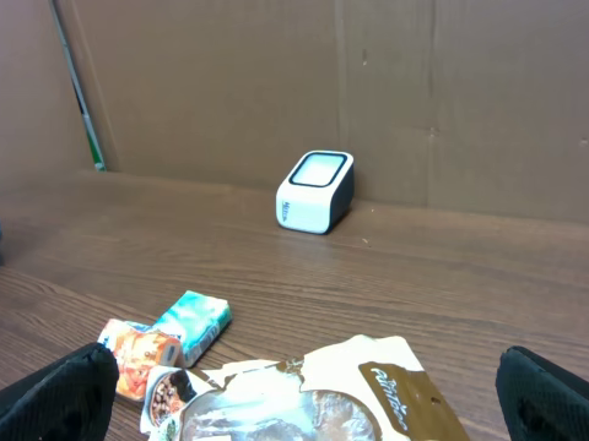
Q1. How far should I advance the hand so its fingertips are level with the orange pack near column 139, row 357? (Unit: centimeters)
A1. In the pointing direction, the distance still to close between the jaws and the orange pack near column 139, row 357 is 16.9 cm.

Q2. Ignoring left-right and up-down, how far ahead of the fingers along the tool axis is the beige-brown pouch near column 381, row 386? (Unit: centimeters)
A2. Only counting the approach direction, the beige-brown pouch near column 381, row 386 is forward of the fingertip plane by 13.8 cm.

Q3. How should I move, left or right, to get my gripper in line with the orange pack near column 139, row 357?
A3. Aligning the TCP with the orange pack near column 139, row 357 requires a shift to the left.

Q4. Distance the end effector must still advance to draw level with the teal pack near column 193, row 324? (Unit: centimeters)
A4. The fingertips would draw level with the teal pack near column 193, row 324 after a forward move of 22.3 cm.

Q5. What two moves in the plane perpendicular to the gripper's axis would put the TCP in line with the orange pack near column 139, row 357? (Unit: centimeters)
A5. In the gripper's frame, pointing the fingers straight at the orange pack near column 139, row 357 calls for a shift of 13.7 cm to the left and 16.1 cm down.

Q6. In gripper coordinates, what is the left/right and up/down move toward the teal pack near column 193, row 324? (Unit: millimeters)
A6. In the tool frame, pointing the fingers straight at the teal pack near column 193, row 324 calls for a shift of 109 mm to the left and 171 mm down.

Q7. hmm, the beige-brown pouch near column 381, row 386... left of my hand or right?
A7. For alignment with the beige-brown pouch near column 381, row 386, the direction of travel is right.

